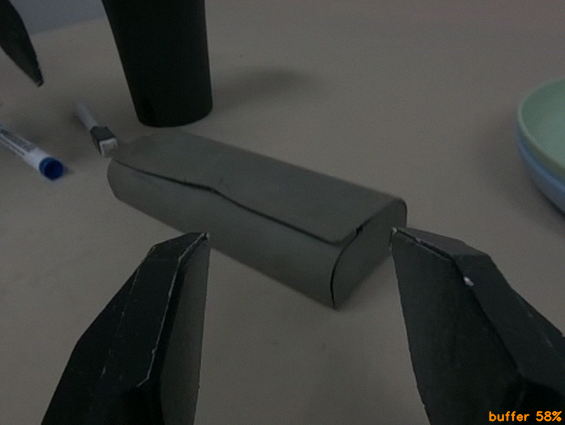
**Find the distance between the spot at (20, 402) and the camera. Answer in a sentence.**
Its depth is about 16.9 centimeters.

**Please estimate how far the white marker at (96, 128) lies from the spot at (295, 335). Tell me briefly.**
About 23.2 centimeters.

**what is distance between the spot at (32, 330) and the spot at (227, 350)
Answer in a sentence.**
The distance is about 8.4 centimeters.

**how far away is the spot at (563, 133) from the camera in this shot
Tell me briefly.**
Around 26.9 centimeters.

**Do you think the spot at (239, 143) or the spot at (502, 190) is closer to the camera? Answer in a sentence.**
Pretty sure it's the spot at (502, 190).

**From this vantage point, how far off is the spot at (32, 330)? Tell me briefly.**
19.7 centimeters.

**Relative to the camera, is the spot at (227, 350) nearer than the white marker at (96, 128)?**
Yes

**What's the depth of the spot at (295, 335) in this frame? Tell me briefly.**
Estimated at 18.7 centimeters.

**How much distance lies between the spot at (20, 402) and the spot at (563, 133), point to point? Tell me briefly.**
Roughly 27.9 centimeters.

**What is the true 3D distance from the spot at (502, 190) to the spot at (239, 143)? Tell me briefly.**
Just about 15.9 centimeters.

